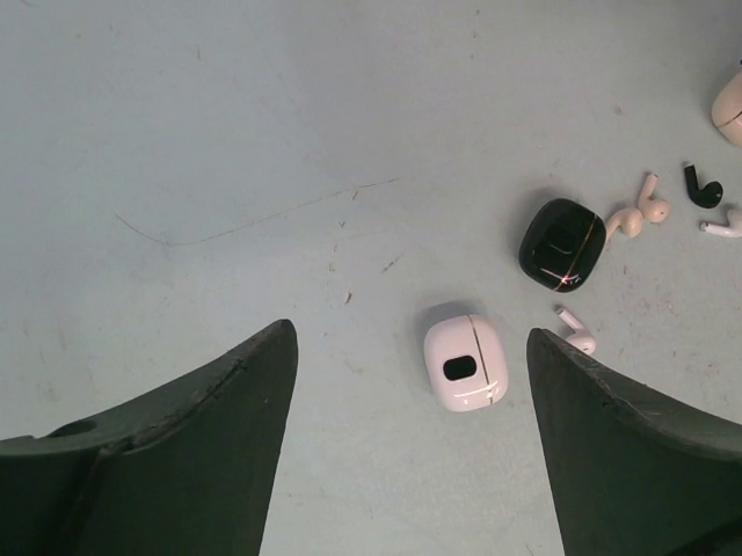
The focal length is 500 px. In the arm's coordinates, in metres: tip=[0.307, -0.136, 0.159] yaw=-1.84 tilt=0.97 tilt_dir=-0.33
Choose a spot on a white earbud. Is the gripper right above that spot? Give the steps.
White earbud: at (741, 226)
Spot straight below the gripper: (387, 329)
Error right in the picture ≈ 0.225 m
Error up in the picture ≈ 0.064 m
Picture right, in the arm's axes = (cos(yaw), sin(yaw)) = (cos(-1.84), sin(-1.84)) = (-0.266, -0.964)
Picture up, in the arm's axes = (-sin(yaw), cos(yaw)) = (0.964, -0.266)
Move = error right * picture right + error up * picture up = 0.225 * (-0.266, -0.964) + 0.064 * (0.964, -0.266) = (0.002, -0.234) m
Target = tip + move = (0.307, -0.136) + (0.002, -0.234) = (0.309, -0.370) m
Length of the move = sqrt(0.002^2 + (-0.234)^2) = 0.234 m
Lined up (within 0.02 m)? 0.234 >= 0.02, so no
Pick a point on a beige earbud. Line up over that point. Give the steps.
Beige earbud: at (655, 207)
Spot straight below the gripper: (387, 329)
Error right in the picture ≈ 0.167 m
Error up in the picture ≈ 0.075 m
Picture right, in the arm's axes = (cos(yaw), sin(yaw)) = (cos(-1.84), sin(-1.84)) = (-0.266, -0.964)
Picture up, in the arm's axes = (-sin(yaw), cos(yaw)) = (0.964, -0.266)
Move = error right * picture right + error up * picture up = 0.167 * (-0.266, -0.964) + 0.075 * (0.964, -0.266) = (0.028, -0.181) m
Target = tip + move = (0.307, -0.136) + (0.028, -0.181) = (0.335, -0.317) m
Length of the move = sqrt(0.028^2 + (-0.181)^2) = 0.183 m
Lined up to begin with (within 0.02 m)? 0.183 >= 0.02, so no
